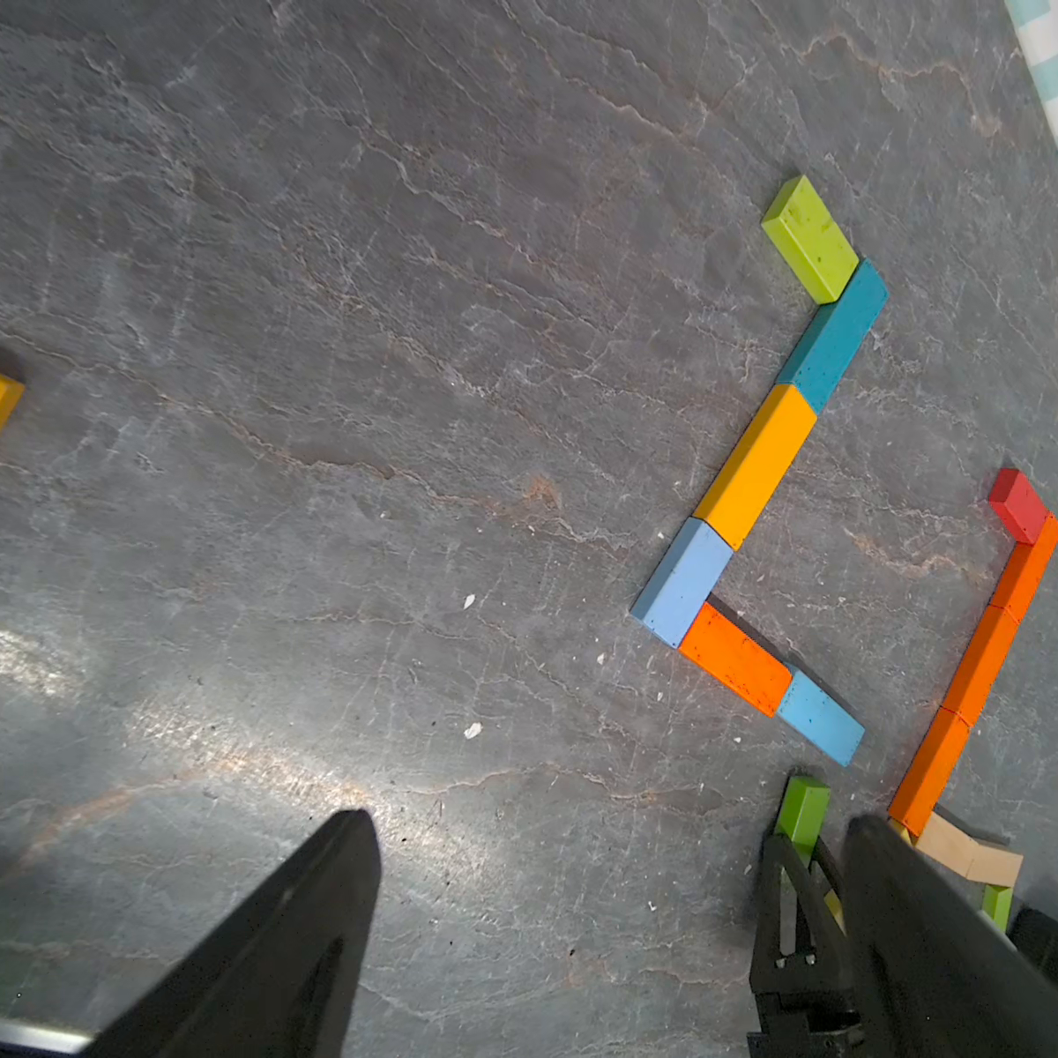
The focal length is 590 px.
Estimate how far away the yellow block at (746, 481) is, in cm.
32.4
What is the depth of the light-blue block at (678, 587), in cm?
30.0
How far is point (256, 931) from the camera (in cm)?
7.0
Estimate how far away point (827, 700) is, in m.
0.38
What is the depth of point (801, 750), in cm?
39.8
